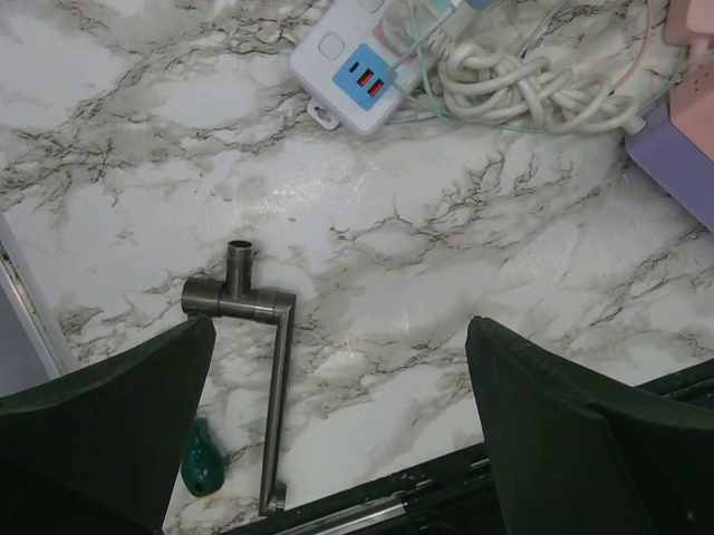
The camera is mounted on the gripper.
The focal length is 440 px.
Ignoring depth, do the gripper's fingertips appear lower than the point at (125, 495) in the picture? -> nope
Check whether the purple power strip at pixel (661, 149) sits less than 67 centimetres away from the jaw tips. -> yep
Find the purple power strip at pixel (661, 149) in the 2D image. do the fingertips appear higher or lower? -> lower
